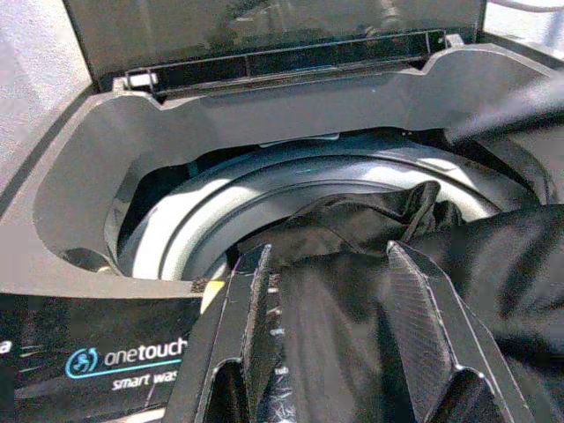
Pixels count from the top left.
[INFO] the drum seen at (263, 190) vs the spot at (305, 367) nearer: the spot at (305, 367)
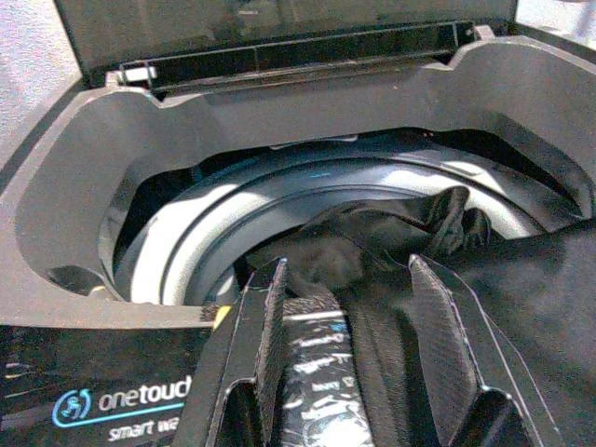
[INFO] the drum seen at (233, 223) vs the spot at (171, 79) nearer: the spot at (171, 79)
